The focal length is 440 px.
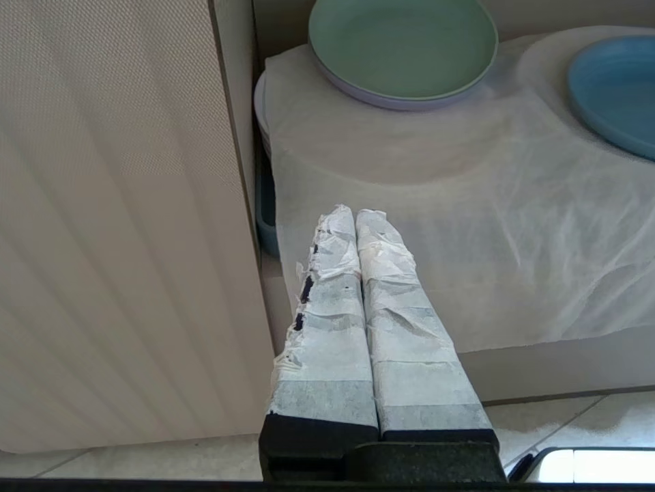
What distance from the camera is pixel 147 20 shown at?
19.8cm

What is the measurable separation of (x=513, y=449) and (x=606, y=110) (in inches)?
20.43

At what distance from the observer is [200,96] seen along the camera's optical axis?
0.229 metres

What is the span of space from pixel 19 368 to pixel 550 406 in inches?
29.90

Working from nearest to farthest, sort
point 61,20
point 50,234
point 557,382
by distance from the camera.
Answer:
1. point 61,20
2. point 50,234
3. point 557,382

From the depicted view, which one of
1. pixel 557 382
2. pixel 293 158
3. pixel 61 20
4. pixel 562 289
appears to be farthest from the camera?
pixel 557 382

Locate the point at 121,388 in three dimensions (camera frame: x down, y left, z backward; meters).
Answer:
(0.157, 0.227, -0.482)

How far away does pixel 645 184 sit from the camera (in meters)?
0.386

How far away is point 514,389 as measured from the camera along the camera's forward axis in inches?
24.92

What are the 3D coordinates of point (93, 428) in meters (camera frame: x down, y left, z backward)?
(0.242, 0.309, -0.576)

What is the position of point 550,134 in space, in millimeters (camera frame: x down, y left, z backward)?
(-105, -211, -421)

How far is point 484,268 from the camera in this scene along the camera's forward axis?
15.48 inches

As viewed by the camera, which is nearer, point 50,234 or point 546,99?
point 50,234

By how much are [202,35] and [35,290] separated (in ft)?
0.816

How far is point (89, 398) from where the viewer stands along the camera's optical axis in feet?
1.641

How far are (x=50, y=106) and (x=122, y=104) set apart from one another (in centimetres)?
3.6

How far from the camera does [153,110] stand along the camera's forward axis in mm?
232

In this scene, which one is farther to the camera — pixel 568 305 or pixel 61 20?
pixel 568 305

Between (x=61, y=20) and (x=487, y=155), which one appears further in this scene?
(x=487, y=155)

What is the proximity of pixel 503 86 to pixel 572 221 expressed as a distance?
173 mm

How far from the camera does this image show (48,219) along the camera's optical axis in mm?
281

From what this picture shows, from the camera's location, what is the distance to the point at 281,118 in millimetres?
406

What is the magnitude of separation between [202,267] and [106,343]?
151 millimetres
